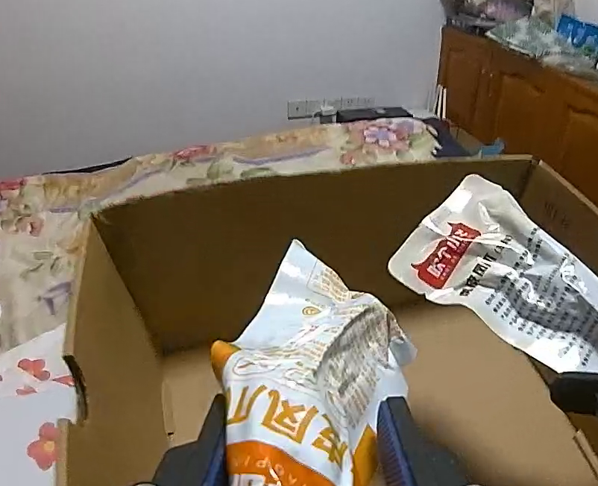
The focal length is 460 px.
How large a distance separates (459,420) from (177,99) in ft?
6.002

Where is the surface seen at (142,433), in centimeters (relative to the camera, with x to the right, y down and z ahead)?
(-8.5, 10.0, 21.9)

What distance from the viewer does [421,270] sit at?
19.7 cm

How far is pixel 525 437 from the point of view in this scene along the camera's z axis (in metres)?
0.251

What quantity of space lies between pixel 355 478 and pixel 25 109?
2.006 meters

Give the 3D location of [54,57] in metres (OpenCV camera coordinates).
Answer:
(-0.969, -0.763, 1.537)

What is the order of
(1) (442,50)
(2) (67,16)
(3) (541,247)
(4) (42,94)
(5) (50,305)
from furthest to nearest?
(1) (442,50) → (4) (42,94) → (2) (67,16) → (5) (50,305) → (3) (541,247)

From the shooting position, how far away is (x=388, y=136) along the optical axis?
4.253 ft

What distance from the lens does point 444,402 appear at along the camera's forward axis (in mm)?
275

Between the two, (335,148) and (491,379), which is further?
(335,148)

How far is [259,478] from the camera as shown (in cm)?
8.4

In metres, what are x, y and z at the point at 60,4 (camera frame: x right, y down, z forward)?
(-0.915, -0.945, 1.424)

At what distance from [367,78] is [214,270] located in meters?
1.947

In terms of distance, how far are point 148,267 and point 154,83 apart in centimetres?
171.0

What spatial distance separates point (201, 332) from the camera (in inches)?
12.16

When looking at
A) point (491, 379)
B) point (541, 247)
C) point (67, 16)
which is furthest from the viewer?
point (67, 16)

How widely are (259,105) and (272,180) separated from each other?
1801 millimetres

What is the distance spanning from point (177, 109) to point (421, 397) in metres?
1.815

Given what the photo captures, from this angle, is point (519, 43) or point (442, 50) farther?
point (442, 50)

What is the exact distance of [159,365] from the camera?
0.988ft

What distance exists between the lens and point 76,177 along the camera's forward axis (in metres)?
1.111

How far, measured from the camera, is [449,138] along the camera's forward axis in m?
1.315

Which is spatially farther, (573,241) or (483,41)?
(483,41)
